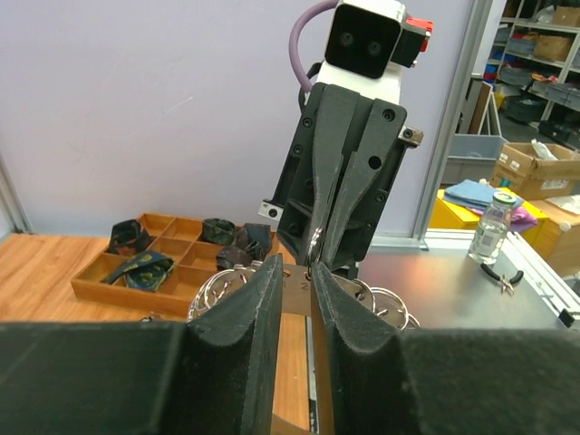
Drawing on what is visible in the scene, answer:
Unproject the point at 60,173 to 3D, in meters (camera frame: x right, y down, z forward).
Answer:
(-0.561, -0.113, 0.835)

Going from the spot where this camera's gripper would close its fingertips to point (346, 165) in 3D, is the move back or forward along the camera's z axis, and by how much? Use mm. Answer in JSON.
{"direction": "forward", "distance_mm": 53}

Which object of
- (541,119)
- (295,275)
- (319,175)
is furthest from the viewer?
(541,119)

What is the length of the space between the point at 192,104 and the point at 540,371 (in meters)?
0.804

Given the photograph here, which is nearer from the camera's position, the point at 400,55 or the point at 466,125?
the point at 400,55

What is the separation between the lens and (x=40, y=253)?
0.795 meters

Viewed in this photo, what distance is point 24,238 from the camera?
32.89 inches

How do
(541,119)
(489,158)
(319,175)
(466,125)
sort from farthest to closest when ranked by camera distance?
(541,119) → (466,125) → (489,158) → (319,175)

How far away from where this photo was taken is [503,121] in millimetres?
4416

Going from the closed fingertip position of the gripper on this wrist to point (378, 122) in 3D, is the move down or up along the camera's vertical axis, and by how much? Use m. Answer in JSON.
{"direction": "up", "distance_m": 0.076}

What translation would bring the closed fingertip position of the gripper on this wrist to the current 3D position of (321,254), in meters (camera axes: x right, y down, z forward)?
(0.013, -0.002, 0.023)

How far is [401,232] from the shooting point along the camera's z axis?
927mm

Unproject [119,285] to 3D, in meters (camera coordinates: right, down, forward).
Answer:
(-0.336, 0.122, 0.669)

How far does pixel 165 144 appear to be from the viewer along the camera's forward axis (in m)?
0.799

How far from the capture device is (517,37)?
439.8 centimetres

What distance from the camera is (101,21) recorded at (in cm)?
66.9

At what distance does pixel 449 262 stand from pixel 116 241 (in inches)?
29.87

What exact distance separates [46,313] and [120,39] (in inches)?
21.32

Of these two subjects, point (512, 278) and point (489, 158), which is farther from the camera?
point (489, 158)

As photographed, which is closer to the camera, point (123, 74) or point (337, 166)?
point (337, 166)

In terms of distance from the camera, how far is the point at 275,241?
2.659 ft

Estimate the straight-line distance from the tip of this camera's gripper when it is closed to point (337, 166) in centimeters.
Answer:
7.1

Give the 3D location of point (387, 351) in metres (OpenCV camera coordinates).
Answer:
(0.009, 0.013, 0.034)

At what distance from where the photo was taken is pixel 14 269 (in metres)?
0.743

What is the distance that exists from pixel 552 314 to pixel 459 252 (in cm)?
23.3

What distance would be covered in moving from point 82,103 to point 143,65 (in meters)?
0.165

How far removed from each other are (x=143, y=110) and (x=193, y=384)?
0.828 metres
